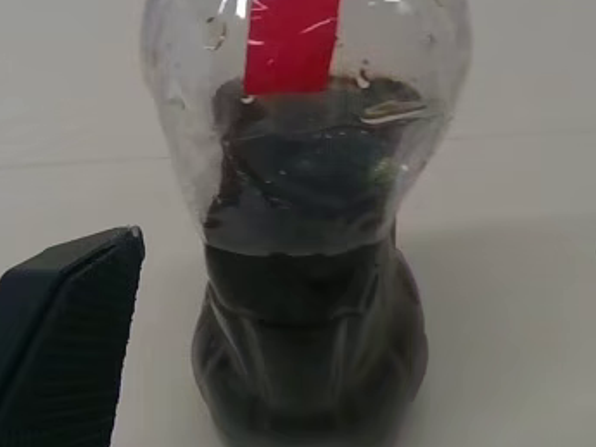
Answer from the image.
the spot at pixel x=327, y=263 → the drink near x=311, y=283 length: 0.5 centimetres
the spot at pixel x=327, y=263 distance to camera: 11.7 centimetres
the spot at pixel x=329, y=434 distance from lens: 14.3 centimetres
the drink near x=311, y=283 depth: 11.9 centimetres
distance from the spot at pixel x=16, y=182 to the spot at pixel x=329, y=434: 14.7 centimetres
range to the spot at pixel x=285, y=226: 11.1 centimetres
